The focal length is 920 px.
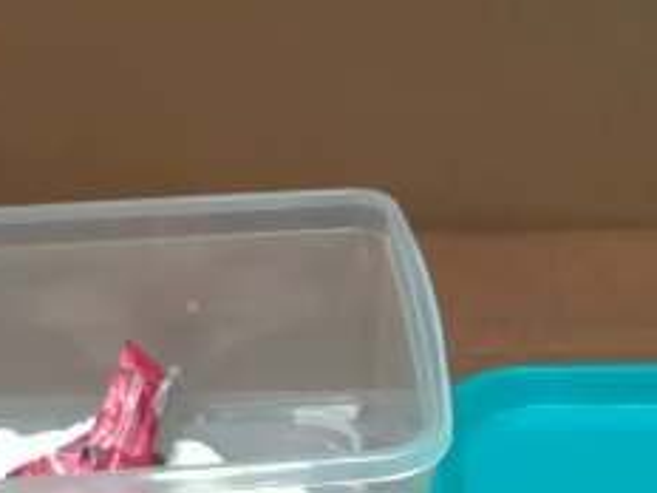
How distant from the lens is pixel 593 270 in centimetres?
55.3

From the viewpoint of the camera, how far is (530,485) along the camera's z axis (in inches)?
14.45

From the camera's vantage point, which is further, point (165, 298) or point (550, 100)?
point (550, 100)

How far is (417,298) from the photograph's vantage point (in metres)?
0.304

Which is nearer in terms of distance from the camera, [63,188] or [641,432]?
[641,432]

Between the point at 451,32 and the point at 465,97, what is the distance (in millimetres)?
41

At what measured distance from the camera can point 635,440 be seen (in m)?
0.388

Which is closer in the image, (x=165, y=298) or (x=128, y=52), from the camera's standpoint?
(x=165, y=298)

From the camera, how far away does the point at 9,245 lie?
15.43 inches

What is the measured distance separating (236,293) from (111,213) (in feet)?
0.198

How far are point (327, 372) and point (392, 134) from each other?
23.8cm

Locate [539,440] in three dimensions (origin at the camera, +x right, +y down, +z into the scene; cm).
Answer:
(9.3, 8.5, 39.3)

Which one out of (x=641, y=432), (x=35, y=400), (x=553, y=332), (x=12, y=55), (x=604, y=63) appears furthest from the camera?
(x=12, y=55)

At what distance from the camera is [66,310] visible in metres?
0.406

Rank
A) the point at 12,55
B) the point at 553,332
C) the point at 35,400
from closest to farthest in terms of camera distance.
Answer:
1. the point at 35,400
2. the point at 553,332
3. the point at 12,55

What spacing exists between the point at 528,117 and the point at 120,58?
0.860 feet

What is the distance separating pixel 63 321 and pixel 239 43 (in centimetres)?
25.4

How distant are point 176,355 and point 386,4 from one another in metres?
0.271

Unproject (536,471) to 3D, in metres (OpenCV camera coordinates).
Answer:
(0.088, 0.095, 0.374)

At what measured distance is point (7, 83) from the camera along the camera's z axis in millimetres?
633

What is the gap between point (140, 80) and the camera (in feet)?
2.026

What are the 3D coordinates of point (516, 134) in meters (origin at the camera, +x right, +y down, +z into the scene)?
(0.122, -0.071, 0.597)

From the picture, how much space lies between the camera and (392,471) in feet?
0.728
